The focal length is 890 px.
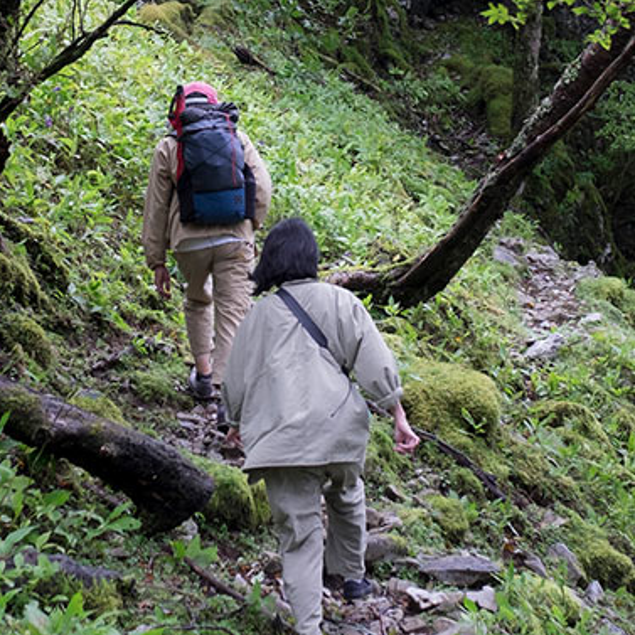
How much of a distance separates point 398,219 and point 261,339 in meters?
7.11

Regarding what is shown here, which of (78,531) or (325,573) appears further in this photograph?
(325,573)

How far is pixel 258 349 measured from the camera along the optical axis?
457cm

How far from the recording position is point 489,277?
1103 cm

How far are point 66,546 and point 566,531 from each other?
3925mm

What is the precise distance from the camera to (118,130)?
29.7 ft

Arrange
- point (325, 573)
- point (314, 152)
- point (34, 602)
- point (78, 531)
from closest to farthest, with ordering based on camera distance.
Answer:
point (34, 602) → point (78, 531) → point (325, 573) → point (314, 152)

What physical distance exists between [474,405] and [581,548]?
141 centimetres

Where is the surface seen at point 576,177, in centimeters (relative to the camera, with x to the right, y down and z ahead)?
(544, -295, 1894)

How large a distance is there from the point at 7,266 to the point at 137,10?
7.84 meters

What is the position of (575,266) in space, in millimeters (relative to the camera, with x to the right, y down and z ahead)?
(3873, -769, 13633)

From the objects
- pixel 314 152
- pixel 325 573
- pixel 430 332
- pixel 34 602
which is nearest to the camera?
pixel 34 602

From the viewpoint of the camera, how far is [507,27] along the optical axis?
2132 cm

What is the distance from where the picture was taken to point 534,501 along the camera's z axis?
7.01 metres

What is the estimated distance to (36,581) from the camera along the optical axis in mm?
3444

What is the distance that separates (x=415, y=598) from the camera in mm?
4996

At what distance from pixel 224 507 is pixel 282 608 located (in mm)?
721

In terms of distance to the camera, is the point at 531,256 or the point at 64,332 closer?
the point at 64,332

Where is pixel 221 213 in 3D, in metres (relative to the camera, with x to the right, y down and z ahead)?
(-0.65, -0.70, 5.97)

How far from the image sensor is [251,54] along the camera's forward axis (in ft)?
48.5

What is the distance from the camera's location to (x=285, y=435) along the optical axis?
432 centimetres

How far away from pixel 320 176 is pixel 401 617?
23.5ft

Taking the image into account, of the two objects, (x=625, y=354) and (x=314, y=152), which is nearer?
(x=625, y=354)
